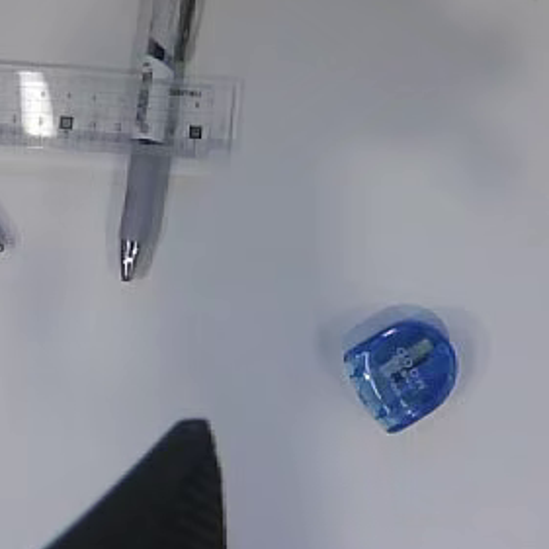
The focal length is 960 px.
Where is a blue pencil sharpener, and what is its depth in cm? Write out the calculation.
Position in the image: (405, 368)
Opposite edges: (359, 397), (451, 346)
Apparent size = sqrt((451 - 359)^2 + (397 - 346)^2) = 105 px
Physical size: about 4.0 cm
Depth = focal length * physical size / apparent size = 960 * 4.0 / 105 = 36.6 cm
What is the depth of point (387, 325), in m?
0.380
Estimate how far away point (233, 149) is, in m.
0.385
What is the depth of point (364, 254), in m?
0.382
